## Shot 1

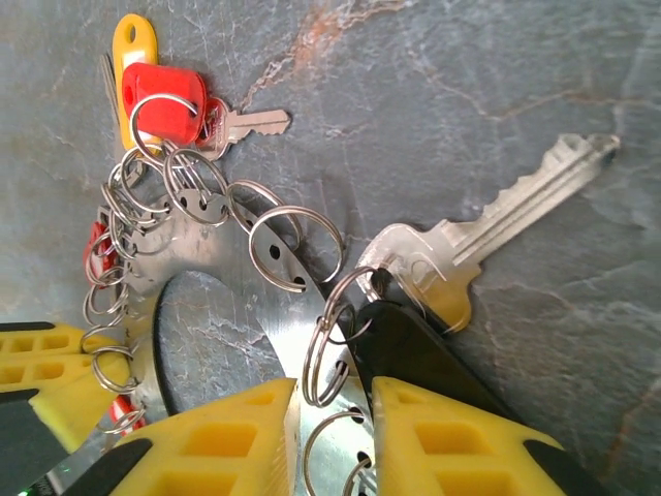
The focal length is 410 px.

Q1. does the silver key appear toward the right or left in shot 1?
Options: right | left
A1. right

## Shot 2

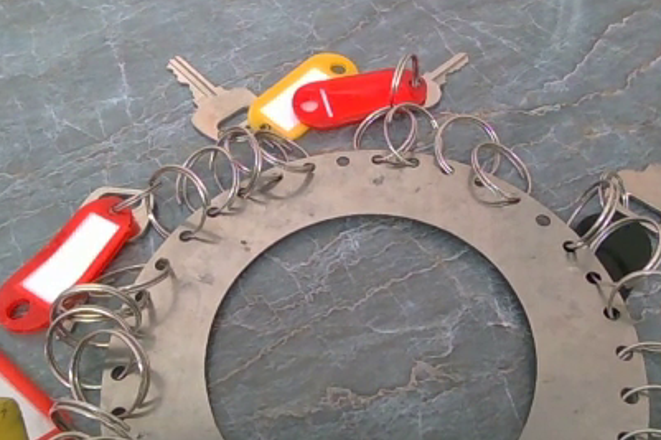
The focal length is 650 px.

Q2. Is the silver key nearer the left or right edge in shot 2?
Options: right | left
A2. left

